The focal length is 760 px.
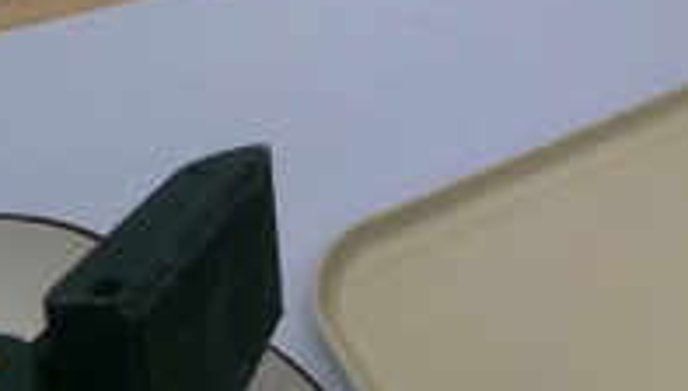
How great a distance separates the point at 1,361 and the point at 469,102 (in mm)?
288

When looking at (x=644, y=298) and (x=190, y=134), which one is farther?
(x=190, y=134)

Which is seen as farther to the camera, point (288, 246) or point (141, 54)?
point (141, 54)

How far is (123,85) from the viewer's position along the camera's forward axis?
36.2 cm

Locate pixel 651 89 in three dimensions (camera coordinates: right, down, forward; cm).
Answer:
(14.5, -5.0, 33.8)

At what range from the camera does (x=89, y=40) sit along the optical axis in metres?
0.39

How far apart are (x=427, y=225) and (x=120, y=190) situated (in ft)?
0.39

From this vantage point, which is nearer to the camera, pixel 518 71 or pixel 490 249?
pixel 490 249

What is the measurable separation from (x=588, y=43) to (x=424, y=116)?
0.10 m

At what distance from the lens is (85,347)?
69mm

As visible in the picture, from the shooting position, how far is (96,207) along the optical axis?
12.00 inches

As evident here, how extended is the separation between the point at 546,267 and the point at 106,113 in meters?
0.20

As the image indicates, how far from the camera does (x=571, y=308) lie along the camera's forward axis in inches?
9.90

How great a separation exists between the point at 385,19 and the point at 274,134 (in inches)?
4.17

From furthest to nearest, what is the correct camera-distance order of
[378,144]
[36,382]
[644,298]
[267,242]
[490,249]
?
[378,144] > [490,249] > [644,298] > [267,242] > [36,382]

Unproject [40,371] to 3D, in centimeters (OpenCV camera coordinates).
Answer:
(-2.5, 1.5, 6.9)

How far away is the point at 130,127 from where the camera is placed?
339 millimetres

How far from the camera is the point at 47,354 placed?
72 millimetres

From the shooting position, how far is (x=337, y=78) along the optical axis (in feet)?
1.17

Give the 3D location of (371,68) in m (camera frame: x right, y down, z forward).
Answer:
(0.014, -0.061, 0.362)

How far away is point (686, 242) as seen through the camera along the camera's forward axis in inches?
10.56

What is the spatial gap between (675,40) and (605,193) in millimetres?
132

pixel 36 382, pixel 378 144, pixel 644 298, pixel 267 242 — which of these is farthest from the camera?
pixel 378 144
